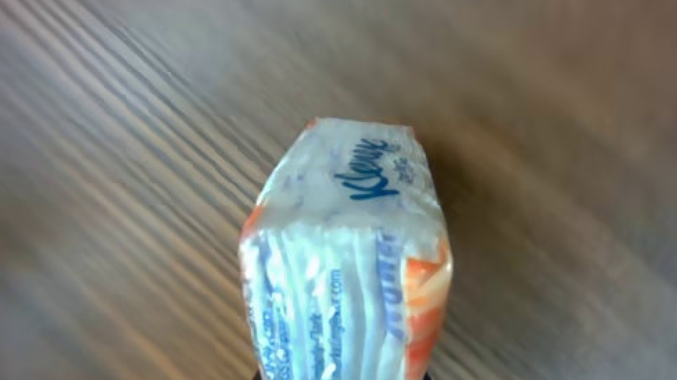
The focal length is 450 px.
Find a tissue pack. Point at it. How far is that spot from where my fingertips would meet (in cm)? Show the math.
Where the fingertips would meet: pixel (342, 352), depth ≈ 9.5 cm
Tissue pack: pixel (347, 272), depth ≈ 6.0 cm
Ahead = object depth − fingertip depth = 6.0 − 9.5 = -3.5 cm
Right of the fingertips ≈ 0.1 cm
Down from the fingertips ≈ -2.4 cm
Straight-line distance = √(ahead² + right² + down²) = √((-3.5)² + 0.1² + (-2.4)²) = 4.2 cm
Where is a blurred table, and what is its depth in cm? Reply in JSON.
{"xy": [626, 104], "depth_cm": 9.2}
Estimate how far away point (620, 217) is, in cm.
9.9
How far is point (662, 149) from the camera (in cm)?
9.2
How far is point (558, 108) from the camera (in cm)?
9.6
